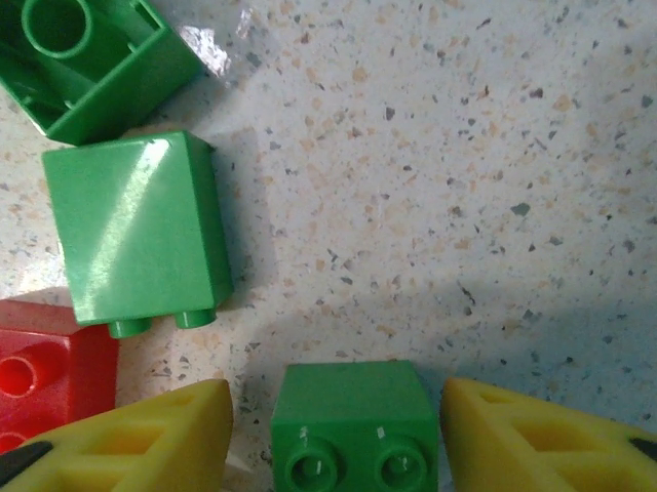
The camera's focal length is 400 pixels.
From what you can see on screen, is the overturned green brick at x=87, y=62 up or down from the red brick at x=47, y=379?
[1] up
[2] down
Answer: 1
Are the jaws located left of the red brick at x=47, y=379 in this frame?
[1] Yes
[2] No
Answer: 2
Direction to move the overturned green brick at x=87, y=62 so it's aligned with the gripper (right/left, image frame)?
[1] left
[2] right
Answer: 2
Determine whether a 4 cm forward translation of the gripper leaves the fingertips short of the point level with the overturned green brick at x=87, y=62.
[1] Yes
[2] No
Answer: 2
